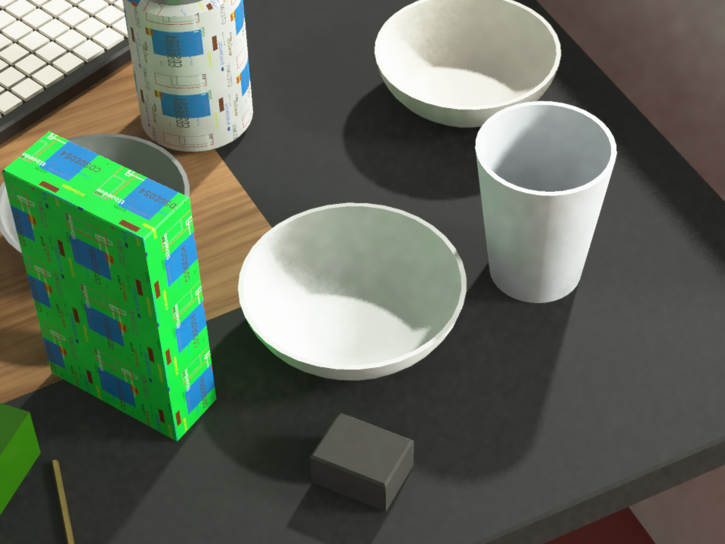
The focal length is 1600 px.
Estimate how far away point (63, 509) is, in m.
0.893
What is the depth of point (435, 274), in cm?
98.8
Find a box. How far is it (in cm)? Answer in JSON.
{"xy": [114, 282], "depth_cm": 85.2}
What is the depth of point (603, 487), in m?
0.901
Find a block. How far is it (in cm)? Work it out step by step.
Pixel: (362, 461)
Edges: (318, 443), (405, 478)
Apparent span = sqrt((405 - 318)^2 + (478 - 443)^2) = 94 px
Physical span: about 5.2 cm
Depth = focal length * physical span / apparent span = 1600 * 5.2 / 94 = 88.5 cm
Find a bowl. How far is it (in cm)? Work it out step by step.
Pixel: (352, 290)
Edges: (239, 292), (465, 292)
Apparent span = 465 - 239 = 226 px
Physical span: about 13.5 cm
Depth = focal length * physical span / apparent span = 1600 * 13.5 / 226 = 95.6 cm
